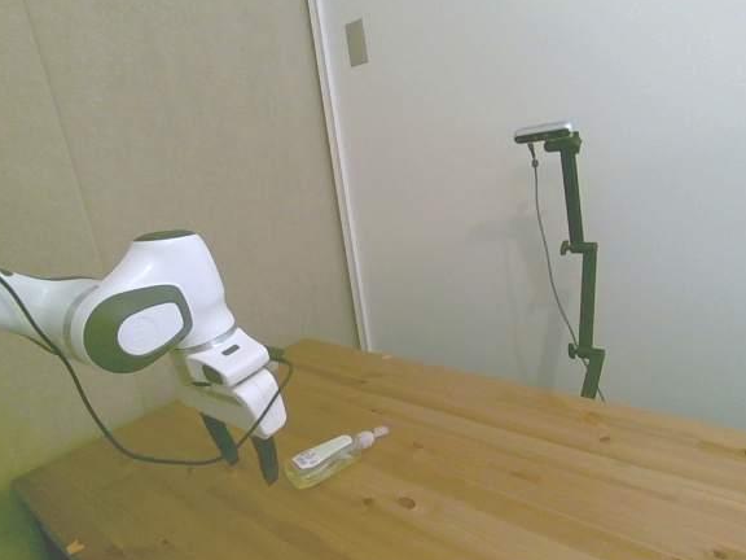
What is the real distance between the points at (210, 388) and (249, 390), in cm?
9.4
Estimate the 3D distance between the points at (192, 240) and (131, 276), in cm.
7.9
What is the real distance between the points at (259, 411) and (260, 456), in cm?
9.4
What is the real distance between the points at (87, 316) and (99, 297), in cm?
2.3
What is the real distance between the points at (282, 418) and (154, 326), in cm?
18.9
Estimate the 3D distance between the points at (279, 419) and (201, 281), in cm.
18.8
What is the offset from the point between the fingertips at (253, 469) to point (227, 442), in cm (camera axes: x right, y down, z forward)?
-4.0, -3.4, 1.2
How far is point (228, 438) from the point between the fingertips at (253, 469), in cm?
5.7
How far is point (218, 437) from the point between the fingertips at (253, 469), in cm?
6.7
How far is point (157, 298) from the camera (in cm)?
53.5
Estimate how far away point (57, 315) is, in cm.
54.9
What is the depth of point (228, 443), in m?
0.73
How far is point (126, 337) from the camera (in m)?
0.51
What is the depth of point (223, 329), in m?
0.61
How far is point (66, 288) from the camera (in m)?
0.58
